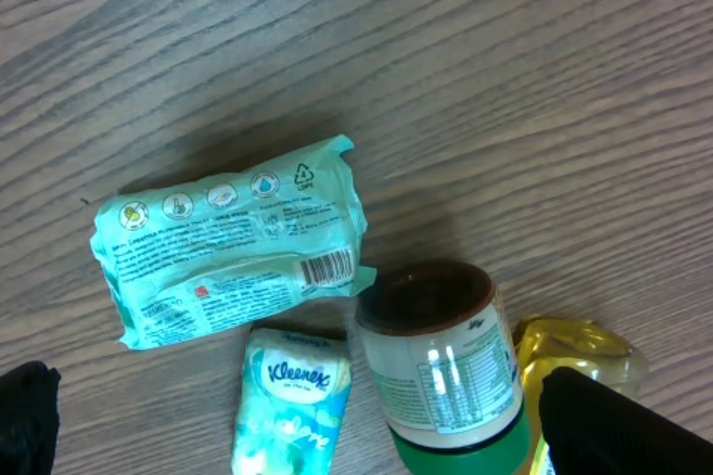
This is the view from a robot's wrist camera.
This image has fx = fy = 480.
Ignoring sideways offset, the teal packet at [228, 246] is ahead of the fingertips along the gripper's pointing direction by 11.9 cm.
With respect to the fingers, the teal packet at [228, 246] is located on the left.
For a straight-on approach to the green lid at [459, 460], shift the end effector 6.3 cm to the right and 11.2 cm down.
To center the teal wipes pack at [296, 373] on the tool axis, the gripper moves 0.8 cm to the left and 9.4 cm down.
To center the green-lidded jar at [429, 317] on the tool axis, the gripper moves 4.9 cm to the right and 5.2 cm down.
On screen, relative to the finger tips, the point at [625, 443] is lower.
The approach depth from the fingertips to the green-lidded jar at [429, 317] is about 9.4 cm.
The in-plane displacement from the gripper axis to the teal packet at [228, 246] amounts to 3.8 cm to the left and 3.2 cm down.
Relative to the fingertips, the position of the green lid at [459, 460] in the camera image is lower.
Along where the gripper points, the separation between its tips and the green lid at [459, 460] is 7.3 cm.
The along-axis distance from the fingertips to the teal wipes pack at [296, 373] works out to 10.7 cm.
